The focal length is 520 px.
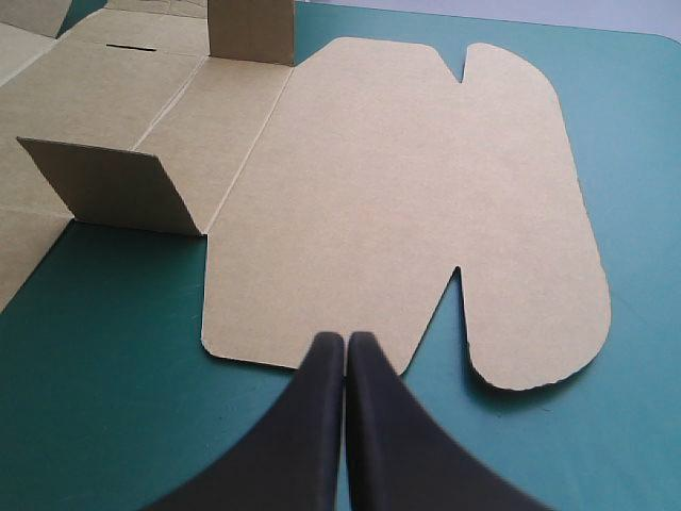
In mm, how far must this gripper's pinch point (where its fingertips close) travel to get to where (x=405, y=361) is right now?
193

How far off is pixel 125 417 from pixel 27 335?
85mm

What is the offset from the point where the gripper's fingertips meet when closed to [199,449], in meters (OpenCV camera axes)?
(-0.071, 0.077, 0.143)

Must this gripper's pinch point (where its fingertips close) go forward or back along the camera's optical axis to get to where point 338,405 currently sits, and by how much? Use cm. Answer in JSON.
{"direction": "back", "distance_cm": 2.9}

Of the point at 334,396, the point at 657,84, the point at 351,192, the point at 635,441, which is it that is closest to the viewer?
the point at 334,396

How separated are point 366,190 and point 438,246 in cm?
7.9

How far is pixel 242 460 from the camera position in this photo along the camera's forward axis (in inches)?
2.76

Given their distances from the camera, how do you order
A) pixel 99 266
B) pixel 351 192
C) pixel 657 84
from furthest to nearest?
1. pixel 657 84
2. pixel 351 192
3. pixel 99 266

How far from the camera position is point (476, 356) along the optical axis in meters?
0.312

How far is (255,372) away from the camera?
29.8 cm

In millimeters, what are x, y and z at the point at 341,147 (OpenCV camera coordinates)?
(1, -73, 462)

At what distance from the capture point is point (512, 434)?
0.280 metres

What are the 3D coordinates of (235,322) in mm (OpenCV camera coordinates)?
(-63, 56, 321)

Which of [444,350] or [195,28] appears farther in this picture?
[195,28]

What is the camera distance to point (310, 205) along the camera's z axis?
1.321ft

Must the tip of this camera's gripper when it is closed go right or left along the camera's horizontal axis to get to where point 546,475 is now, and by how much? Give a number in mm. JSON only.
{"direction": "right", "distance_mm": 102}

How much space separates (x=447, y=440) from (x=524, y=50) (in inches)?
24.81

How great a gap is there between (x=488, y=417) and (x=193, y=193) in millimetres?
262

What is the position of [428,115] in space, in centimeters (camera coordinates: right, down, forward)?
(8.6, -11.1, 50.6)

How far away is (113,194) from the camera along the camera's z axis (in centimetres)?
34.0

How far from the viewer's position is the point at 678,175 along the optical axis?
45.7cm

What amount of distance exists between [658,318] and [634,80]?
1.137 feet

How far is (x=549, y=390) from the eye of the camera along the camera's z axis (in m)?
0.300

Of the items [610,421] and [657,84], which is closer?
[610,421]

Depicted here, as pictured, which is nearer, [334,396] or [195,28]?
[334,396]

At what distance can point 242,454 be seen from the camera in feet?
0.237

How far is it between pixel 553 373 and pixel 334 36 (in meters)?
0.463
